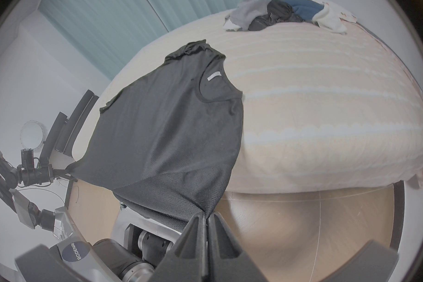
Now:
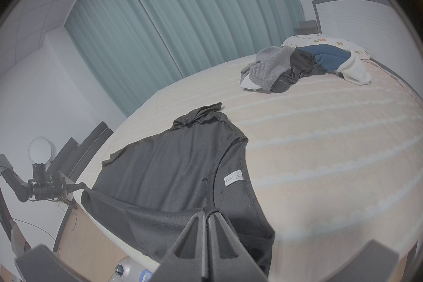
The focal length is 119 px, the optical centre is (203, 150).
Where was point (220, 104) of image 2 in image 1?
[204, 40]
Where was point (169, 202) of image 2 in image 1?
[166, 101]
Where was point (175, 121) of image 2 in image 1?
[166, 57]
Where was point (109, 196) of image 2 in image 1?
[112, 125]
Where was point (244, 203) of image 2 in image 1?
[221, 85]
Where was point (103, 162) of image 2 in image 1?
[100, 109]
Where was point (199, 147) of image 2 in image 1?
[188, 67]
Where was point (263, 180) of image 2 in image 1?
[235, 73]
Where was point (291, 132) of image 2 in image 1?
[259, 50]
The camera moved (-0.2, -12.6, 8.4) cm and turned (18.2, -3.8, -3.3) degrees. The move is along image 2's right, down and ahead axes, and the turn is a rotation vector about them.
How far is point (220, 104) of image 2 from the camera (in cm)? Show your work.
Same point in image 1: (204, 40)
Lens distortion: too large to triangulate
Depth by eye ≈ 35.6 cm
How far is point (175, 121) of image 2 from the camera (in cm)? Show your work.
Same point in image 1: (166, 57)
Lens distortion: too large to triangulate
Depth by eye ≈ 37.9 cm
